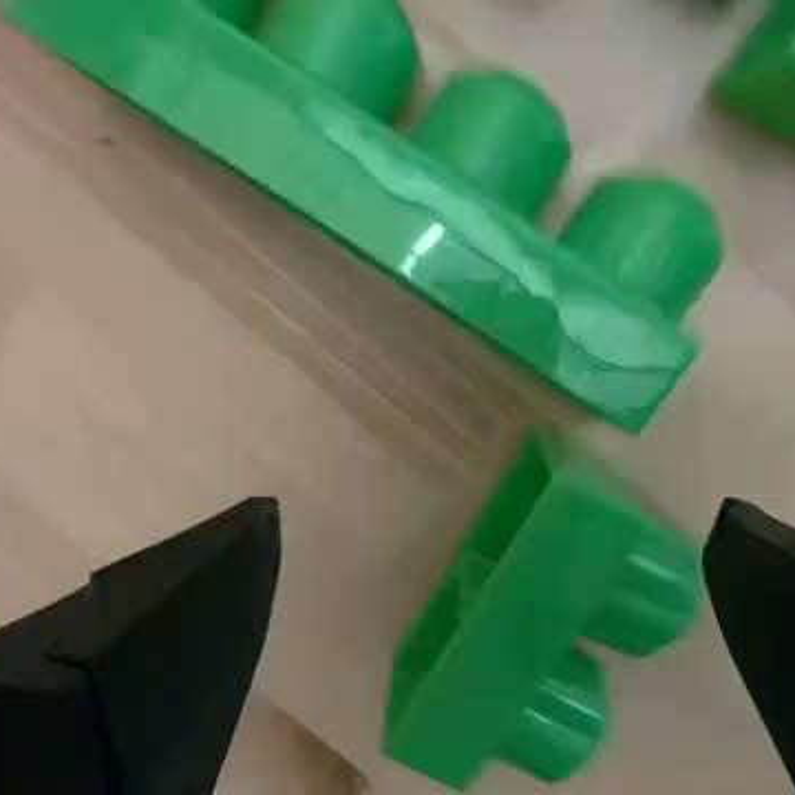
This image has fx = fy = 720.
Turn this photo 90° to the right: does the long green block at x=429, y=186 end up above or below the short green block at x=550, y=608?
(a) below (b) above
(b) above
For someone behind the camera facing the same way, is the short green block at x=550, y=608 on their right-hand side?
(a) no (b) yes
(b) yes
Rejecting the object shown higher in the frame, which of the short green block at x=550, y=608 or the long green block at x=429, y=186 would be chosen?
(a) the short green block (b) the long green block
(a) the short green block
